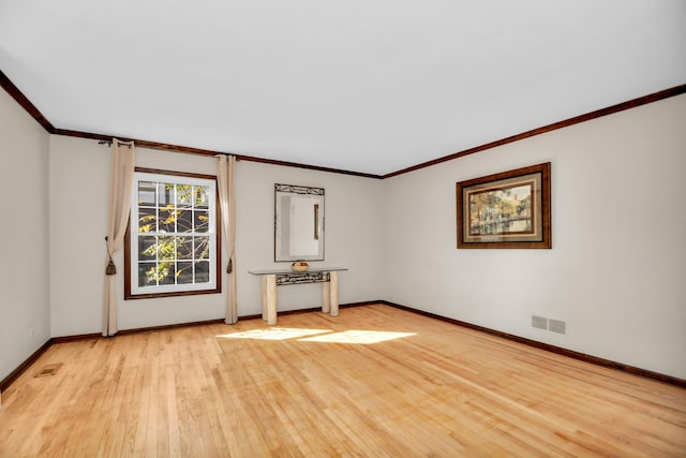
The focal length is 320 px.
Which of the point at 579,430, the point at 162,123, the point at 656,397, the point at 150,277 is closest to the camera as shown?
the point at 579,430

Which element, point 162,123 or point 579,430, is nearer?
point 579,430

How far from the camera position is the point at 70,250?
13.6 ft

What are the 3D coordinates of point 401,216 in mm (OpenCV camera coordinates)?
(1158, -255, 6348)

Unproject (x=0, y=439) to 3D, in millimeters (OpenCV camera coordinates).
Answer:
(-2262, 1388, 2115)

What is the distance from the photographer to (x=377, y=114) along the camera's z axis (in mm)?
3574

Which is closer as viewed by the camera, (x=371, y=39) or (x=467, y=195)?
(x=371, y=39)

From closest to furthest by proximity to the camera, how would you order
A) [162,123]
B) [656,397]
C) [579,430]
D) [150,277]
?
1. [579,430]
2. [656,397]
3. [162,123]
4. [150,277]

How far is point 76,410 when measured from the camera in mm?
2482

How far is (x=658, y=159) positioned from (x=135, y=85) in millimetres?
4937

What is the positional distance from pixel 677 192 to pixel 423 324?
3.34 meters

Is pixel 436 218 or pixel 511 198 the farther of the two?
pixel 436 218

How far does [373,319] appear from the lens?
17.9 feet

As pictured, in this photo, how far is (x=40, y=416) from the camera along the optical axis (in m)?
2.39

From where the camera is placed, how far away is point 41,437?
214 centimetres

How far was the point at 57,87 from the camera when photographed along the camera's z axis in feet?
9.78

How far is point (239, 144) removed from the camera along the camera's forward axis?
4688 millimetres

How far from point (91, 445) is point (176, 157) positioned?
12.6ft

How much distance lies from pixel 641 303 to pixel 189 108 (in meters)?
4.99

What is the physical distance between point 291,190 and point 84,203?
295 centimetres

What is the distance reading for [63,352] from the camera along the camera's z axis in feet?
12.3

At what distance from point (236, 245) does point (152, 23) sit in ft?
11.9

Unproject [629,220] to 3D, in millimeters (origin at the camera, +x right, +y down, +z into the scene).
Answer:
(2889, -86, 3227)
